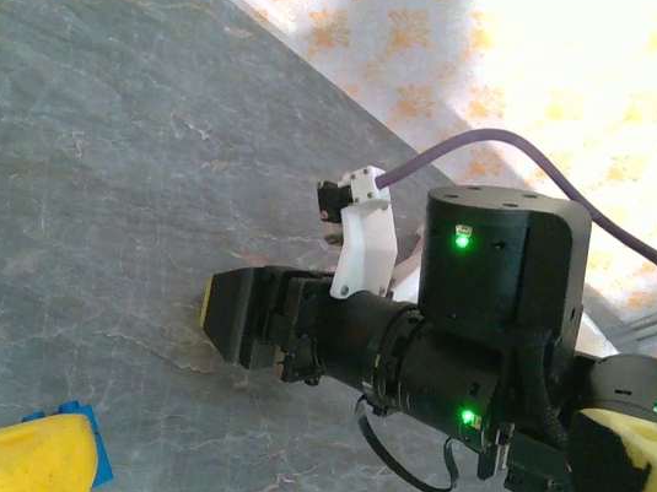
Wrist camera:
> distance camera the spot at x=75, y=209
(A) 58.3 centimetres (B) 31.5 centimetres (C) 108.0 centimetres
B
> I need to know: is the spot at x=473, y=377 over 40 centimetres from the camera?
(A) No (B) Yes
A
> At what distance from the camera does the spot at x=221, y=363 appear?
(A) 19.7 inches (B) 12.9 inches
B
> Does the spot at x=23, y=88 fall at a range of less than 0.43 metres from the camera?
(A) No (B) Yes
B
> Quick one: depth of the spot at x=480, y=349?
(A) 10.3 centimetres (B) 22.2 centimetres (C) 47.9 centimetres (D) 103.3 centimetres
B
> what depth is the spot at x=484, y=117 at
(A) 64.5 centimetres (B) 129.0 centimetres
A
